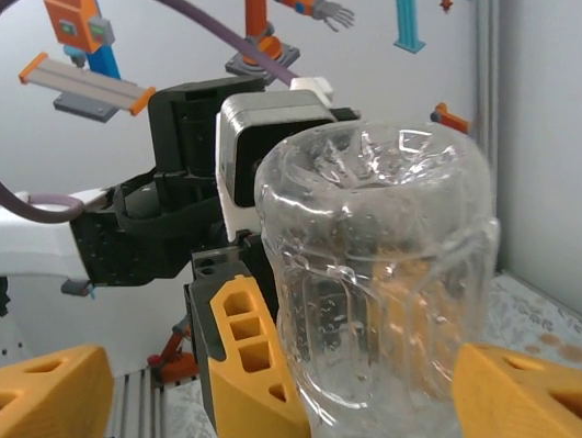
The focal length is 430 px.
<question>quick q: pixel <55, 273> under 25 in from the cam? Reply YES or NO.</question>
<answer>YES.</answer>
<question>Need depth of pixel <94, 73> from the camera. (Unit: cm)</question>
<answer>62.6</answer>
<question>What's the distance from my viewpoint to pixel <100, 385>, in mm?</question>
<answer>90</answer>
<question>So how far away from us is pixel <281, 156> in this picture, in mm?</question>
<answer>114</answer>
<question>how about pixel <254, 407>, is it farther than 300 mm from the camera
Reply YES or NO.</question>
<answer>NO.</answer>
